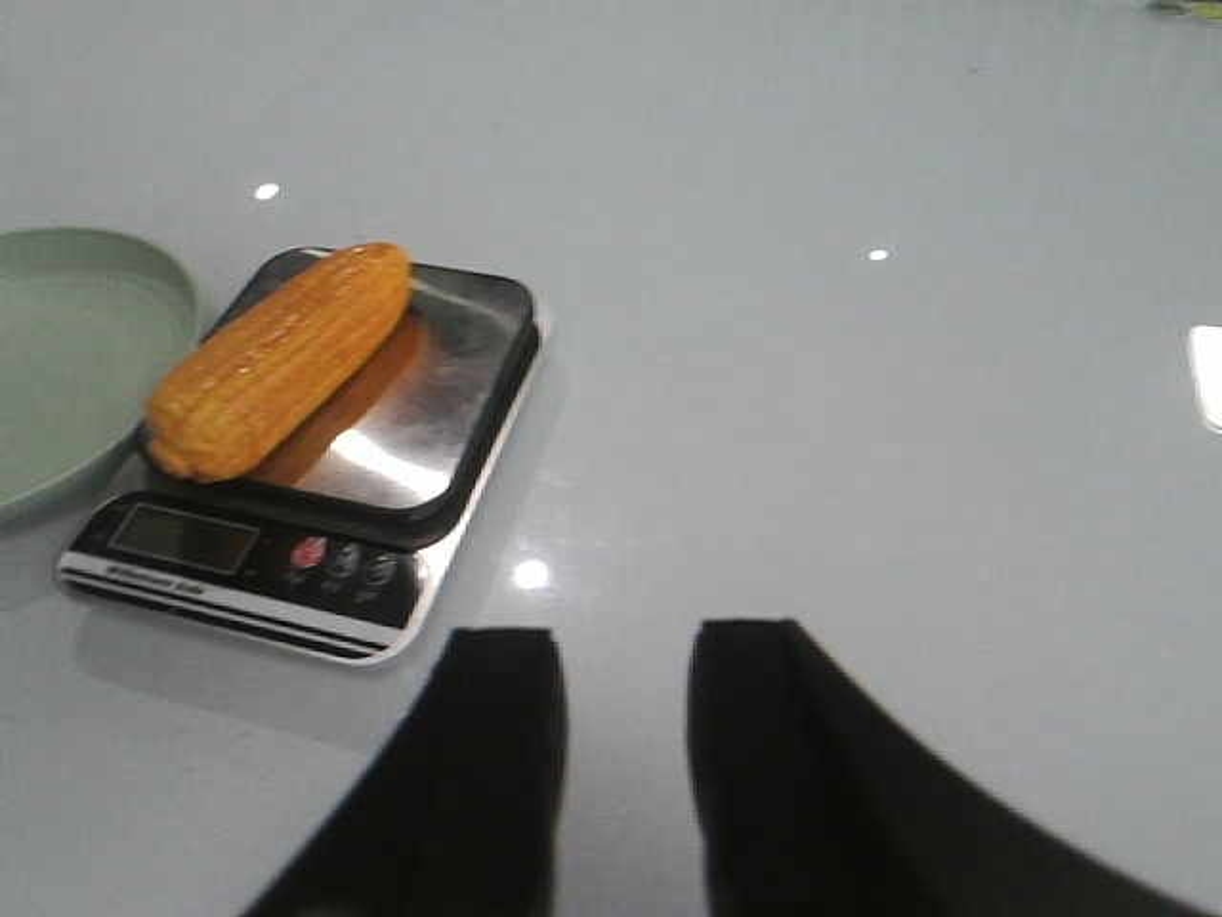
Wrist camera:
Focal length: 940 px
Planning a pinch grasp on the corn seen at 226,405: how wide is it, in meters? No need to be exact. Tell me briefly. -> The width across the corn seen at 226,405 works out to 0.04 m.
